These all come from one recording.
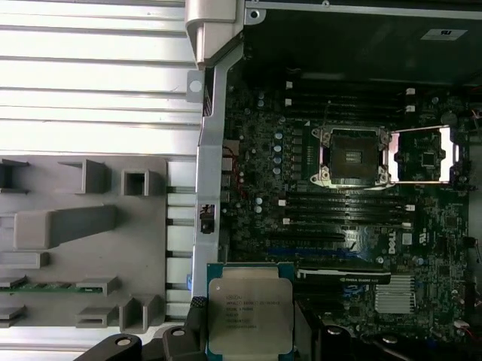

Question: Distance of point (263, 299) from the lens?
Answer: Around 0.142 m.

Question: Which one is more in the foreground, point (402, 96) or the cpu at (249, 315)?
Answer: The cpu at (249, 315).

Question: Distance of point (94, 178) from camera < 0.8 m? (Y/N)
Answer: Y.

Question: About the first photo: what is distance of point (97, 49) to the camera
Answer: Around 0.374 m.

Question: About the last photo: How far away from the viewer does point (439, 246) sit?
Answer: Around 0.352 m.

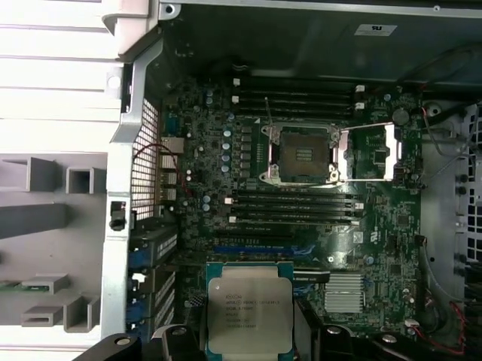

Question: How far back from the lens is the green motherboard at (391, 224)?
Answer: Around 0.351 m.

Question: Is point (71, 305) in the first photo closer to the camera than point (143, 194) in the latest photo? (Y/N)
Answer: N.

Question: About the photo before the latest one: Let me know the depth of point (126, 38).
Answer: Around 0.375 m.

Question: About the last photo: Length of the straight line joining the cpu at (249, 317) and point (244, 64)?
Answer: Around 0.269 m.

